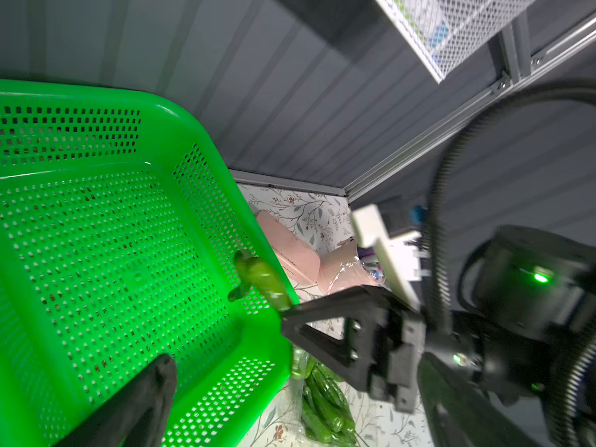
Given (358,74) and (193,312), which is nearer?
(193,312)

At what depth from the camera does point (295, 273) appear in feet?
1.535

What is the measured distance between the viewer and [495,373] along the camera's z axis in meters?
0.177

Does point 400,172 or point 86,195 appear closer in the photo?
point 86,195

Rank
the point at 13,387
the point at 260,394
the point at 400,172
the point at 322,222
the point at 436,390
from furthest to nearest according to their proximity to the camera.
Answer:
the point at 400,172
the point at 322,222
the point at 260,394
the point at 13,387
the point at 436,390

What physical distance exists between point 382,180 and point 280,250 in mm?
444

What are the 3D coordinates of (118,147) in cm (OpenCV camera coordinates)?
(-24.2, -9.6, 33.2)

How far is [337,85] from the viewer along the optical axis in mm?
415

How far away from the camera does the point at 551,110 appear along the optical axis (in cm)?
50.0

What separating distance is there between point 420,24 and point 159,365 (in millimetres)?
289

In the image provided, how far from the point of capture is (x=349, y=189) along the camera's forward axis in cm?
81.0

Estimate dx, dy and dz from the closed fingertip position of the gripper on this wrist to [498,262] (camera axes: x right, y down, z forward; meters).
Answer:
(0.136, -0.026, 0.075)

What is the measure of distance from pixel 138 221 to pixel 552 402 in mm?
431

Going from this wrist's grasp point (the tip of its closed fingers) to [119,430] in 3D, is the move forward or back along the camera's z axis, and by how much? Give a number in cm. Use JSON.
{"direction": "back", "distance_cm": 3.0}

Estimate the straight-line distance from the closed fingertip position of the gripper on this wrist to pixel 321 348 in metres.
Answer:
0.107

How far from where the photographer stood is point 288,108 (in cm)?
42.5

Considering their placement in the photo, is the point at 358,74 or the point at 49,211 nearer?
the point at 49,211

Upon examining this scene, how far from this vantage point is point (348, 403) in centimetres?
45.7

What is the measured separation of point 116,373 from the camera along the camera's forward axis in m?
0.263

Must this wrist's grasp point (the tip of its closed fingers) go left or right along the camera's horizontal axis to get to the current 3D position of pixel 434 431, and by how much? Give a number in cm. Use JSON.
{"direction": "right", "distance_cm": 4.7}

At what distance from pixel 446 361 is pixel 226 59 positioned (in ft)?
1.220

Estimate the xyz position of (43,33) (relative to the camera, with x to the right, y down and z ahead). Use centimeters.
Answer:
(-24.1, -16.9, 23.1)

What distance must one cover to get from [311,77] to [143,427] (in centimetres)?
41.2

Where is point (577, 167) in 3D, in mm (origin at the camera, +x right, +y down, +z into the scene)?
(523, -98, 477)

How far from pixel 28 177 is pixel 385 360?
1.332ft

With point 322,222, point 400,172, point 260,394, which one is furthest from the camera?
point 400,172

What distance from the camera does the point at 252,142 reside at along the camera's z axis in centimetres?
47.4
